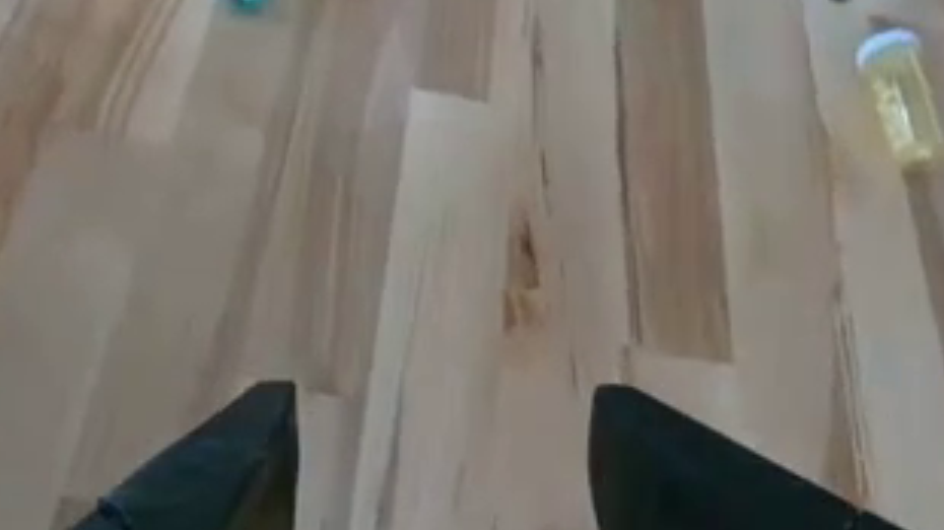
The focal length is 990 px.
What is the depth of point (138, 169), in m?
0.36
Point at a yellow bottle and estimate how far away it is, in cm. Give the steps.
Pixel: (890, 53)
Opposite edges: (883, 31), (916, 164)
Size in pixels = sqrt((916 - 883)**2 + (164 - 31)**2) = 137 px
True size ~ 6.3 cm
Distance from the camera = focal length * true size / size in pixels = 990 * 6.3 / 137 = 45.5 cm
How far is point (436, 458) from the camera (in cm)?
32.1
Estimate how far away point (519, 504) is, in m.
0.32
